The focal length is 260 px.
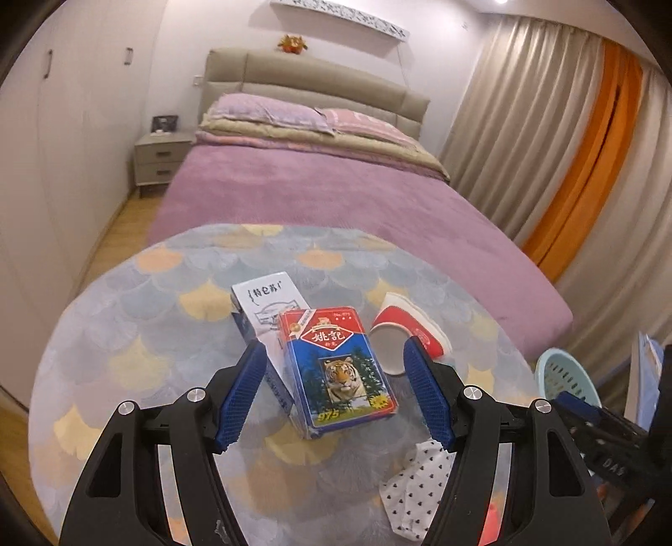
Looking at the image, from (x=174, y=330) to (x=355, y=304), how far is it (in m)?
0.185

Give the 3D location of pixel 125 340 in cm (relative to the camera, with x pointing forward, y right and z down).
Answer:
(16.5, -18.5, 5.4)

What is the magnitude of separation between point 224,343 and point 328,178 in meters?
0.984

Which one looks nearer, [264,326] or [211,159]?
[264,326]

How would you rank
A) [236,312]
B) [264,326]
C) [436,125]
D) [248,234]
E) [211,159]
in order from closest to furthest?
[264,326] → [236,312] → [248,234] → [211,159] → [436,125]

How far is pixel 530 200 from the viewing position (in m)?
1.506

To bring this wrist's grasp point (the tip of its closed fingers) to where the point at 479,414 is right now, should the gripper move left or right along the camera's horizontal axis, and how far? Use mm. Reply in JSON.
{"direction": "right", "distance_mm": 43}

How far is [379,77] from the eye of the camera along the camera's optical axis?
1.664 meters

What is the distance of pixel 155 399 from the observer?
14.6cm

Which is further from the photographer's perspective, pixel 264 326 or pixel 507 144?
pixel 507 144

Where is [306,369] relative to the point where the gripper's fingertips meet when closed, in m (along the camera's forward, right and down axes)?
(0.019, -0.018, 0.020)

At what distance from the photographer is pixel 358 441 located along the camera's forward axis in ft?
0.577

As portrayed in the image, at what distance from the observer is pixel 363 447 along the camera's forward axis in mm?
173

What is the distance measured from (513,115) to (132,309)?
8.270 ft

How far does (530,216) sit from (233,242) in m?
2.048

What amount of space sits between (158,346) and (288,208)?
0.661 metres

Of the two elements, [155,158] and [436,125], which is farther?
[436,125]

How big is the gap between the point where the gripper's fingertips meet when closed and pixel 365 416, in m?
0.048

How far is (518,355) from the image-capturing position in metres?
0.288

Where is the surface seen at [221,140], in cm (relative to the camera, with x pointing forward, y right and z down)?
(108.9, -59.0, -70.4)

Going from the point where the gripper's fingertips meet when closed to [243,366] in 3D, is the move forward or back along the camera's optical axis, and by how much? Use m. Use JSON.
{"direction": "back", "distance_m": 0.040}

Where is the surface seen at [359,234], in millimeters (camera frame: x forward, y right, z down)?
(381, 33, -67)

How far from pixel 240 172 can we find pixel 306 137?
1.831 feet

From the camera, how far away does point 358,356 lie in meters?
0.163

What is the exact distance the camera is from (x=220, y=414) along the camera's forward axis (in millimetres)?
66

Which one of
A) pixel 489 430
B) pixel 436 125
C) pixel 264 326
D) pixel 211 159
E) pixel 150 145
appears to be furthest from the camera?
pixel 436 125

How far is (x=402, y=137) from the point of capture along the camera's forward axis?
5.321 ft
